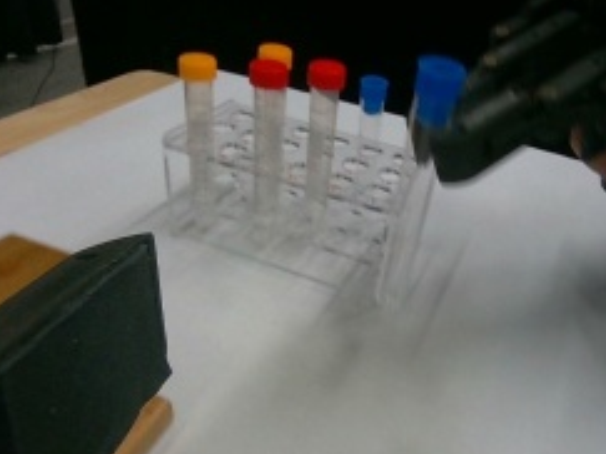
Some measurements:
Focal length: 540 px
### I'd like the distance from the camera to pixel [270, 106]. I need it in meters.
About 0.309 m.

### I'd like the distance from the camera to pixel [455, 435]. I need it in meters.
About 0.255 m.

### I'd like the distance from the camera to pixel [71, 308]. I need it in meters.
About 0.069 m.

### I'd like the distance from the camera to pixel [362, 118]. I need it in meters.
About 0.337 m.

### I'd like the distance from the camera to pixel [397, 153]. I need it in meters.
About 0.354 m.

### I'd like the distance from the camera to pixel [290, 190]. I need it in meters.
About 0.330 m.

